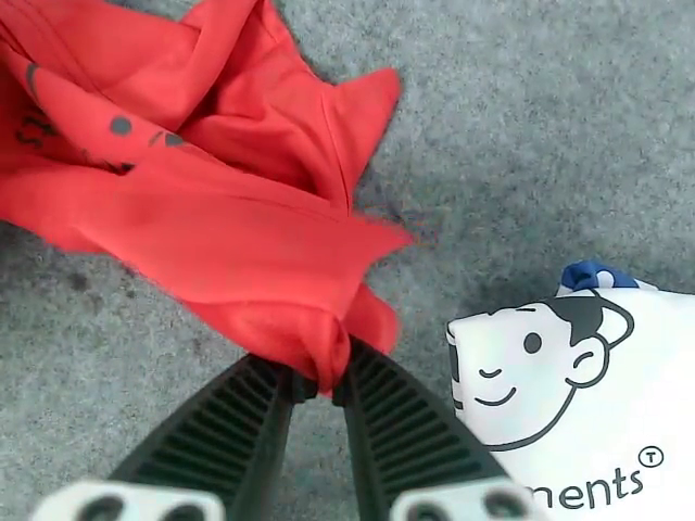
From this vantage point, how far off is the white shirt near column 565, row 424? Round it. 24 cm.
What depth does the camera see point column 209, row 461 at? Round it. 9 cm.
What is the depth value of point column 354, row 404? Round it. 11 cm.
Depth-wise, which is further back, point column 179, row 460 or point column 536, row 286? Point column 536, row 286.
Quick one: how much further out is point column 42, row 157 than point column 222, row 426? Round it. 14 cm.
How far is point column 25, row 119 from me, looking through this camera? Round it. 23 cm.
